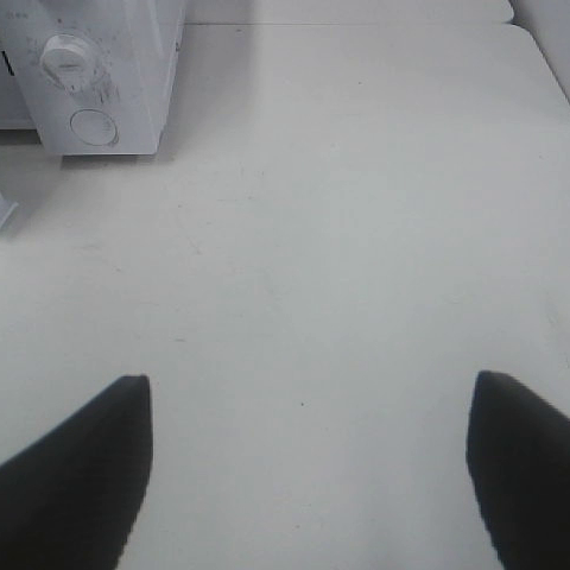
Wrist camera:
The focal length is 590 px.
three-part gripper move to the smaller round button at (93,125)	7 inches left, 0 inches up, 15 inches forward
